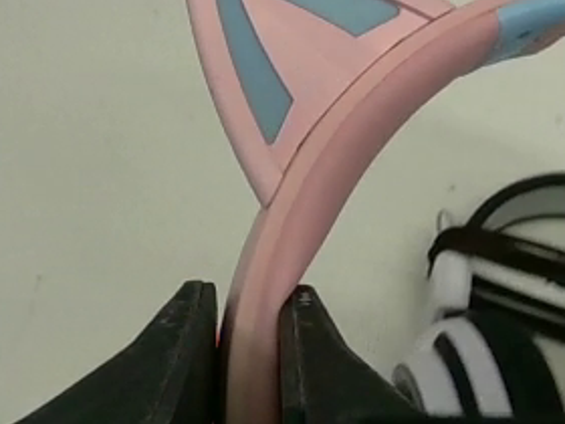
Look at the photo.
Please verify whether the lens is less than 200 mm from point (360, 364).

Yes.

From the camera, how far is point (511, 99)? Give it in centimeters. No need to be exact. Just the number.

47

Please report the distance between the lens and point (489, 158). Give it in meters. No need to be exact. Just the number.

0.45

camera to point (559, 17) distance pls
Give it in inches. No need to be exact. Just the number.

6

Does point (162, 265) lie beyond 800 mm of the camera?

No.

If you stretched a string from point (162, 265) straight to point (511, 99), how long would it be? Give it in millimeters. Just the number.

227

